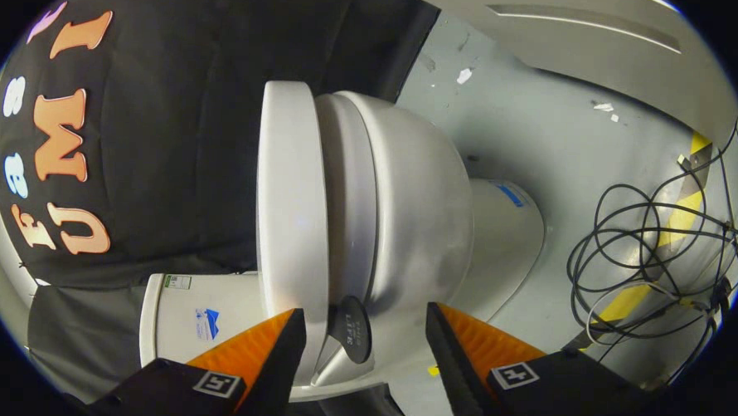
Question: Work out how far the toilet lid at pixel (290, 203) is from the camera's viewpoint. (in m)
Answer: 0.14

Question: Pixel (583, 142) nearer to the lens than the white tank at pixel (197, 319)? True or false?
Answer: True.

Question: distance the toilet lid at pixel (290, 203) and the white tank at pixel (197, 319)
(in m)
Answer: 0.53

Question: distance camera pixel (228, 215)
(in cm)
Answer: 109

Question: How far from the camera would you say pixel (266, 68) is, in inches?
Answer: 29

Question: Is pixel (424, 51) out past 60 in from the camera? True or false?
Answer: False.

